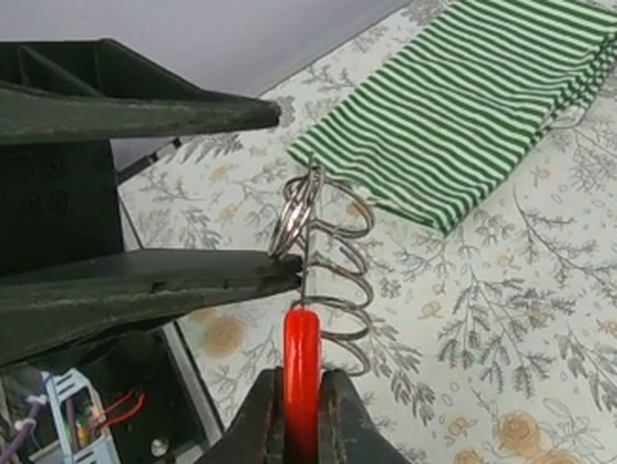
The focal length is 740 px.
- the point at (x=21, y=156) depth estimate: 195 mm
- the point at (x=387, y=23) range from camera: 800 mm
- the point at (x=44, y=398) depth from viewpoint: 649 mm
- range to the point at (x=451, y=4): 764 mm
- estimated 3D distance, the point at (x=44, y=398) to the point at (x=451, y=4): 546 mm
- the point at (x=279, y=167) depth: 723 mm
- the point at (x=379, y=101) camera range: 716 mm
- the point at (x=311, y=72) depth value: 795 mm
